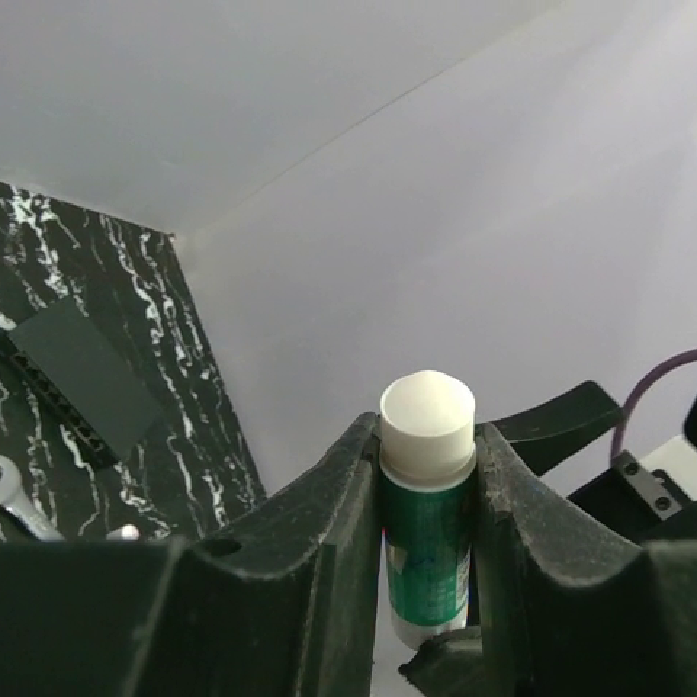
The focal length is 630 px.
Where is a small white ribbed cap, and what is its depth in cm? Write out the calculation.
Pixel: (429, 398)
Opposite edges: (427, 371), (427, 479)
Size in the image = 479 - 371 = 108 px
True size ≈ 2.0 cm
Depth = focal length × true size / size in the image = 630 × 2.0 / 108 = 11.7 cm
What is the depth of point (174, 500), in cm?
70.3
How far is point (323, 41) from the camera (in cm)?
71.6
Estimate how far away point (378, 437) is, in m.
0.127
